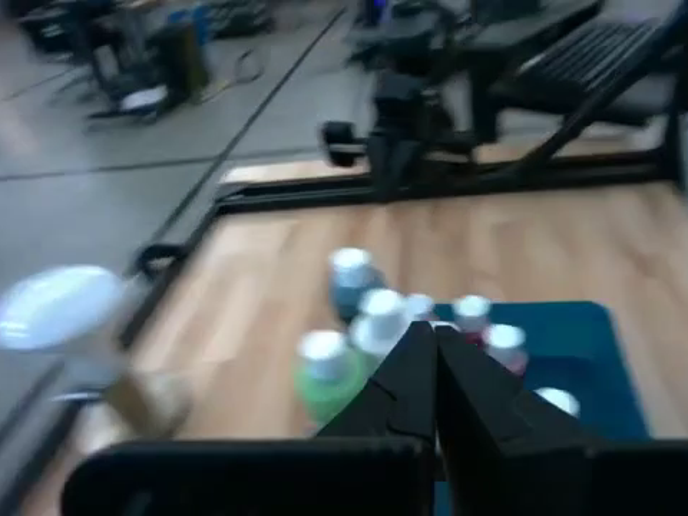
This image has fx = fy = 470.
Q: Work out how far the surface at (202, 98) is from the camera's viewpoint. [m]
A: about 4.211 metres
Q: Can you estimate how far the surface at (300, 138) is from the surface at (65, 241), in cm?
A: about 148.8 centimetres
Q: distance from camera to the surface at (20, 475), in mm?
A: about 460 millimetres
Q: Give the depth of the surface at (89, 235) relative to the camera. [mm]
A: about 2599 millimetres
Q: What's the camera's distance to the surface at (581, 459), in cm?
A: about 3.7 centimetres
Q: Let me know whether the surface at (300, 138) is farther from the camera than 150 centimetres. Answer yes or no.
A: yes
